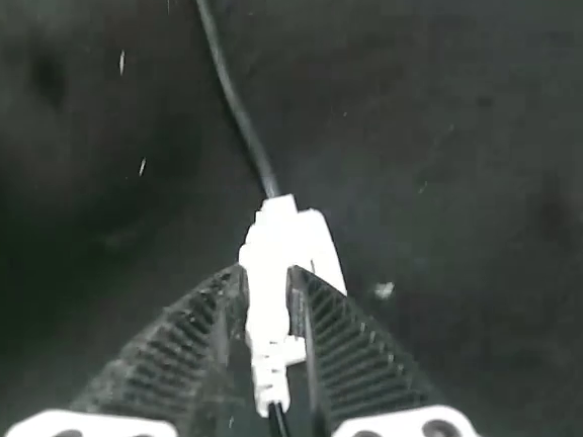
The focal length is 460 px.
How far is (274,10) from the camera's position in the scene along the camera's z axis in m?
0.173

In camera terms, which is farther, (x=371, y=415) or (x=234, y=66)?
(x=234, y=66)

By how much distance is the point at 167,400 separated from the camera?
0.275ft

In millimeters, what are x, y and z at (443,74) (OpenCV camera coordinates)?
(60, -56, 181)

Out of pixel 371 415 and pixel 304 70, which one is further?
pixel 304 70

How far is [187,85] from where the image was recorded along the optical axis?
17.1 centimetres

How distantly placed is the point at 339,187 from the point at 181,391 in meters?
0.109

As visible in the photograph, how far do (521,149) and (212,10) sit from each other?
0.433ft

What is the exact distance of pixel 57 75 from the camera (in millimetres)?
166

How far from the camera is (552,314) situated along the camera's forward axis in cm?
18.9

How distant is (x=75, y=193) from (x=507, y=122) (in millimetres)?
168

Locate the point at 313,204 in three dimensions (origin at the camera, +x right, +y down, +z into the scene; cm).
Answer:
(0.8, -0.5, 17.7)

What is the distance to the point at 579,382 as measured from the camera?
19.2cm

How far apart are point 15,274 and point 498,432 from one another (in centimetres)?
19.7

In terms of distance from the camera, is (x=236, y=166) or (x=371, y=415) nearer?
(x=371, y=415)

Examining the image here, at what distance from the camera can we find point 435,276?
0.601 ft

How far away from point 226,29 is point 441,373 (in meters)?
0.158

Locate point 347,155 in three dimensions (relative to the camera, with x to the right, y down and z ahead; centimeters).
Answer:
(2.2, -2.5, 17.8)

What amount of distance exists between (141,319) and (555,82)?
187 millimetres

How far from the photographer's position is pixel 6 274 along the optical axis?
167 millimetres

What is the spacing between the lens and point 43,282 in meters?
0.168
